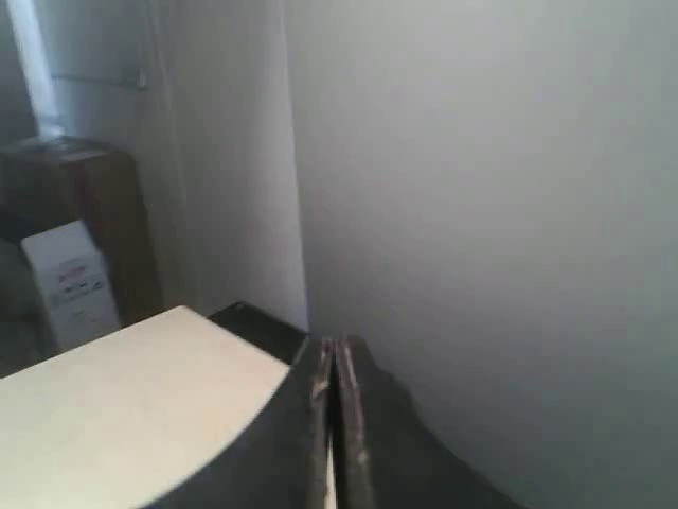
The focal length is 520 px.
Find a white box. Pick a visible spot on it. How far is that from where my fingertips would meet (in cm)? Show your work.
Where the fingertips would meet: pixel (335, 372), depth ≈ 12.0 cm
White box: pixel (69, 280), depth ≈ 115.1 cm
Ahead = object depth − fingertip depth = 115.1 − 12.0 = 103.1 cm
Right of the fingertips ≈ -58.6 cm
Down from the fingertips ≈ 7.1 cm
Total distance = √(ahead² + right² + down²) = √(103.1² + (-58.6)² + 7.1²) = 118.8 cm
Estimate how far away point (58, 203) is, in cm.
117.2
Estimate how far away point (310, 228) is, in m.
0.784
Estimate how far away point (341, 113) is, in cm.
66.4
